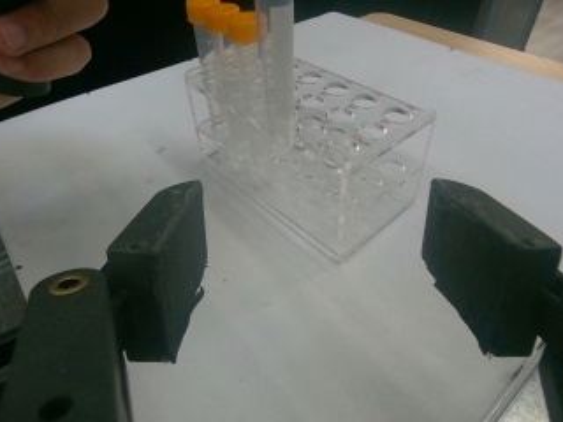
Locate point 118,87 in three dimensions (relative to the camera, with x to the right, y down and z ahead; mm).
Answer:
(-179, -137, 422)

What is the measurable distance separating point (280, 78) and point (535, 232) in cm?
16.1

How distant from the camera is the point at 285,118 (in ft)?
0.74

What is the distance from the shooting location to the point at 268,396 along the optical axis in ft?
0.60

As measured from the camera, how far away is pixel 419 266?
23.2cm

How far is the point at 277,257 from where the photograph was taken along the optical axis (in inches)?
9.56

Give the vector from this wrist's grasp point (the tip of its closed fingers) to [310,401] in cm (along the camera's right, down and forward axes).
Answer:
(0.3, 8.3, 6.7)

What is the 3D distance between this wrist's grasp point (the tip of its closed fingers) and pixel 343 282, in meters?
0.12

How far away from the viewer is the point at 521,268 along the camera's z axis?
70 millimetres

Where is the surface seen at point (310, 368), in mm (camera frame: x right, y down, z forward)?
(15, 79, 191)

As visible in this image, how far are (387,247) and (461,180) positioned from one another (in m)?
0.09

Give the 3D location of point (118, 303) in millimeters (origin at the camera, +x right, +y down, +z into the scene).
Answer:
(-29, 16, 68)

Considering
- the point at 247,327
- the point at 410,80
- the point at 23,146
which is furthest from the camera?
the point at 410,80

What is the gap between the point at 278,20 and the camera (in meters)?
0.19

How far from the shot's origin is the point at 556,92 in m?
0.37

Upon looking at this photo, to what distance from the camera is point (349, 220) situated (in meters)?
0.22

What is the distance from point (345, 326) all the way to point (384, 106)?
13.2 cm

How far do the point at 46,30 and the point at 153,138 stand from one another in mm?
192

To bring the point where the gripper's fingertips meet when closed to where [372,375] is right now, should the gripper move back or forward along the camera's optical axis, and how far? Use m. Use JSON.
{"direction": "forward", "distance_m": 0.074}

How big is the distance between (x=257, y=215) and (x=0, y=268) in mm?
1179

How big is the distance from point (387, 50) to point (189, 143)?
280 mm

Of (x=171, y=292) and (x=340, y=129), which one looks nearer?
(x=171, y=292)

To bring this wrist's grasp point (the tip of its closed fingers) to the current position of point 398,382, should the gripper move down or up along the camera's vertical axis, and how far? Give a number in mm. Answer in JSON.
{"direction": "down", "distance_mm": 77}

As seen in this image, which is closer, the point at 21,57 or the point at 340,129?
the point at 21,57

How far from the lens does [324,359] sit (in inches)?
7.62

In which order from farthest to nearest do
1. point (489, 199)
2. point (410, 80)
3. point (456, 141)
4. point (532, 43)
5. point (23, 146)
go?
point (532, 43) → point (410, 80) → point (23, 146) → point (456, 141) → point (489, 199)

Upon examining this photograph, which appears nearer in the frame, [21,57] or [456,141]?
[21,57]
